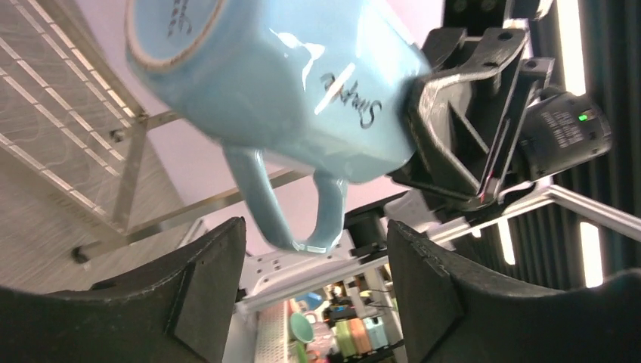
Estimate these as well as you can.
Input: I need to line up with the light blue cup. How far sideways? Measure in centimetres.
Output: 0.6 cm to the left
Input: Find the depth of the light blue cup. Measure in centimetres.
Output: 7.9 cm
